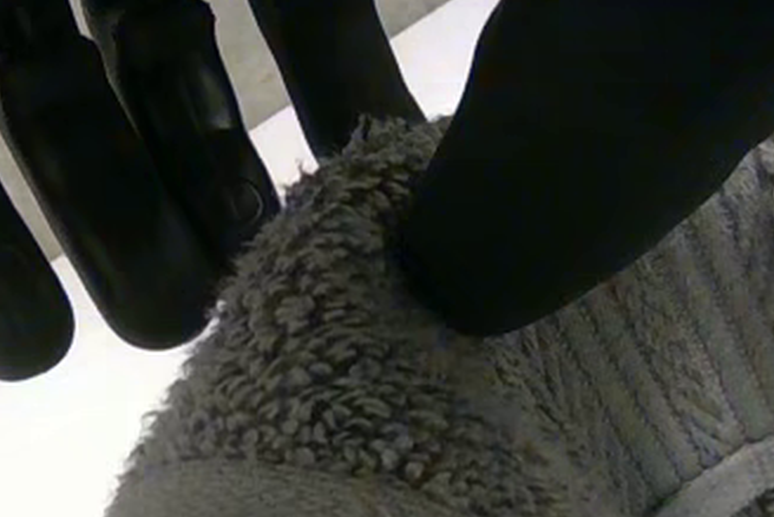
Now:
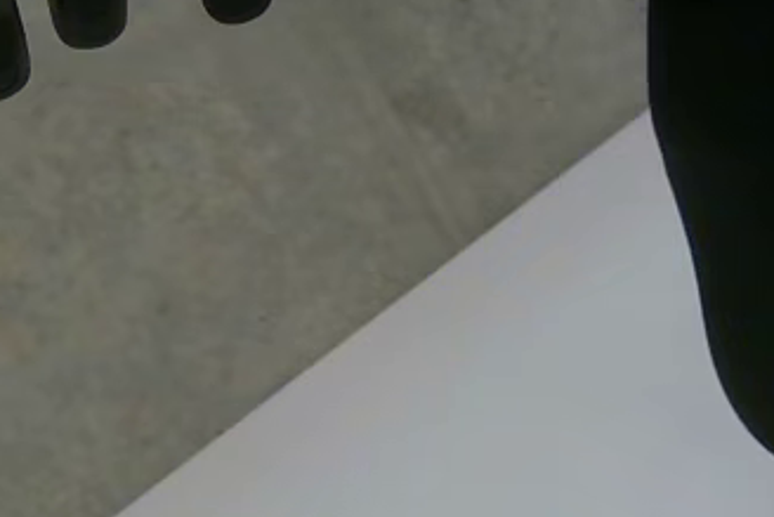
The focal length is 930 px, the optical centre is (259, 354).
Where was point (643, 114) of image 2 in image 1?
out of view
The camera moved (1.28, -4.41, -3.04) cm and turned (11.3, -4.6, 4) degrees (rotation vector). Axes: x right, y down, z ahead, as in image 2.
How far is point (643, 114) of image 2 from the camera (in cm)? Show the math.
Match in image 1: out of view, so can't triangulate
Estimated depth ≈ 70.1 cm
